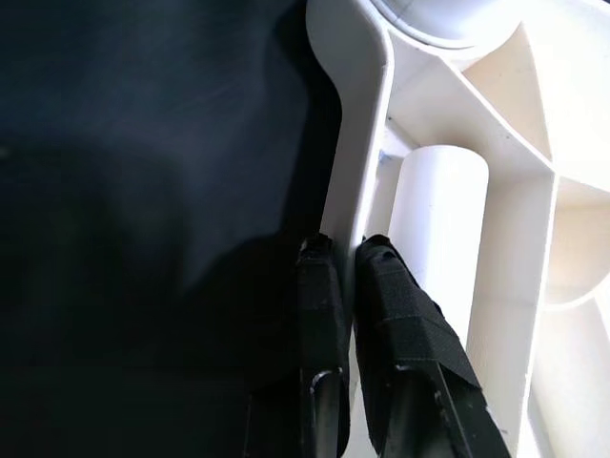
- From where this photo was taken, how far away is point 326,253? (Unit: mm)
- 88 mm.
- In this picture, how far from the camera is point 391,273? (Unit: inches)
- 3 in.
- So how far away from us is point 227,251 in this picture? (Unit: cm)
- 10 cm.
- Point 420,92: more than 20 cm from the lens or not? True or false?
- False.
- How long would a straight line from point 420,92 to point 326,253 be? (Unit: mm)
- 66 mm.
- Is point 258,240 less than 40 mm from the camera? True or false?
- False.
